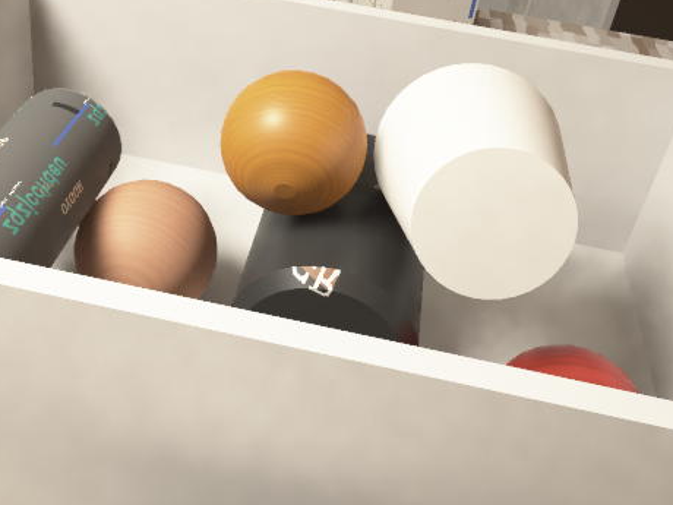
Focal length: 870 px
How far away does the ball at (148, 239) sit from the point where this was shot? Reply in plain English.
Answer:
Maybe 37.4 centimeters.
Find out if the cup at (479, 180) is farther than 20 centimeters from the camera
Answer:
Yes.
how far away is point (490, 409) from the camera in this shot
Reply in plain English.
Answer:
It's roughly 25.9 centimeters from the lens.
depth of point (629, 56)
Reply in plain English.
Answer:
It's about 45.4 centimeters away.
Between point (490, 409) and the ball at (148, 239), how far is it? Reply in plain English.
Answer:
Just about 17.8 centimeters.
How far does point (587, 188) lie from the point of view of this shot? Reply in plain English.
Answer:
The camera is 49.8 centimeters from point (587, 188).
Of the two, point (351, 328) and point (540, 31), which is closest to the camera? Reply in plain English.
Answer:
Point (351, 328), by the look of it.
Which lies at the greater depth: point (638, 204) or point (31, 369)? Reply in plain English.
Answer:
Point (638, 204) is the more distant one.
